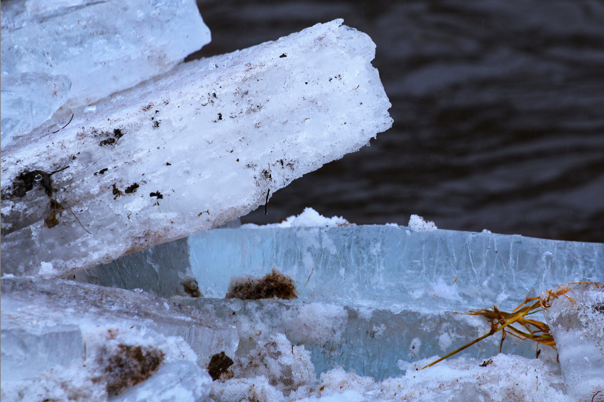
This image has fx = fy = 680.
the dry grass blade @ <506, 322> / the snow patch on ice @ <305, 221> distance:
13.4 inches
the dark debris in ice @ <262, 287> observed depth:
37.1 inches
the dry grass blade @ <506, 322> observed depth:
35.1 inches
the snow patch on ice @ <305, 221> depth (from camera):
41.8 inches
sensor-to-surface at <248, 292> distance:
37.0 inches
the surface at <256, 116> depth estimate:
31.4 inches
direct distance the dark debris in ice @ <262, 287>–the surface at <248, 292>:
0.8 inches
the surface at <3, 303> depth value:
27.8 inches
